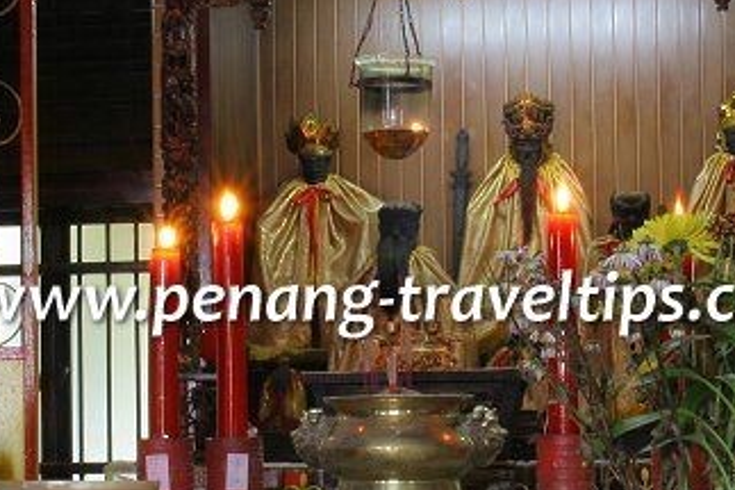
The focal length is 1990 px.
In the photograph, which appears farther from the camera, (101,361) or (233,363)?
(101,361)

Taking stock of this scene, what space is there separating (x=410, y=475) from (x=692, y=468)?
6.41 ft

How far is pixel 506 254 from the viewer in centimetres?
269

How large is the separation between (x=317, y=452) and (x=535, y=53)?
196 inches

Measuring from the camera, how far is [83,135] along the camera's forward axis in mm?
8643

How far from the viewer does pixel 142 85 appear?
865cm

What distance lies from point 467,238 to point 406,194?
689 mm

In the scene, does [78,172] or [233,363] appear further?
[78,172]

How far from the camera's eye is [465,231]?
26.8 ft

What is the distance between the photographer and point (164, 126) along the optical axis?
626cm

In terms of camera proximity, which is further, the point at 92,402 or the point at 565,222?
the point at 92,402

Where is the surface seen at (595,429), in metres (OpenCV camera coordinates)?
(0.22, 0.18, 1.89)

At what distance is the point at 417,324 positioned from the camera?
746 centimetres

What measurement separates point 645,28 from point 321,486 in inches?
177

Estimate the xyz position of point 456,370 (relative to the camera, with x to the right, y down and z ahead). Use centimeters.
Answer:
(27, 38, 608)

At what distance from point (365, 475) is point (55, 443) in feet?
16.0

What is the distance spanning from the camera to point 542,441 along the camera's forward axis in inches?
151

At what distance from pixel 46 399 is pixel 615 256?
690cm

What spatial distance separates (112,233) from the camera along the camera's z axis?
869cm

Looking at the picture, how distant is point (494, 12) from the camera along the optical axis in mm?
8628

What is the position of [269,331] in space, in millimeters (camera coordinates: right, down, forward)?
(-387, 342, 7865)
